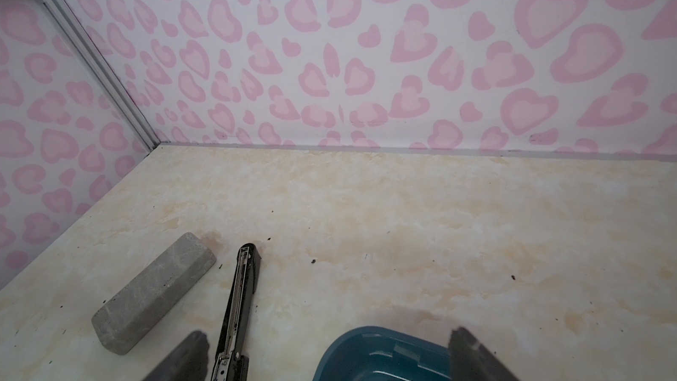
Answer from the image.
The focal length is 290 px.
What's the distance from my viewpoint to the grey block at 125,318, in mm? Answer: It's about 370 mm away.
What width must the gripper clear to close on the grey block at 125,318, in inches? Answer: Best guess: 2.7 in.
